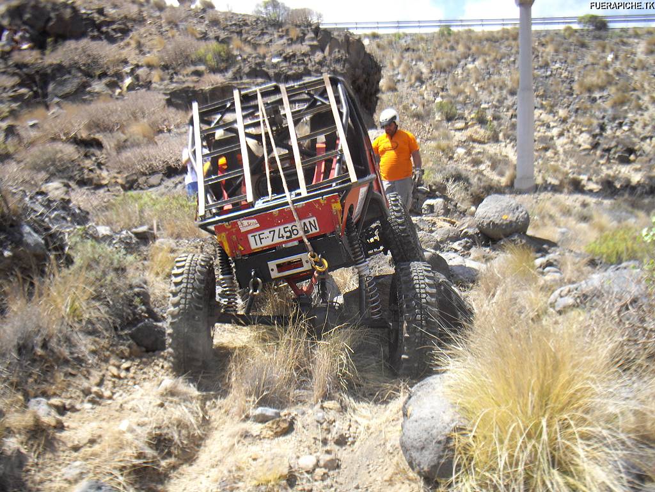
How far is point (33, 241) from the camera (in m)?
5.207
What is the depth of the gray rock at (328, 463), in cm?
364.8
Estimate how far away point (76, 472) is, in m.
3.336
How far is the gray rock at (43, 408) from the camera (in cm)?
381.2
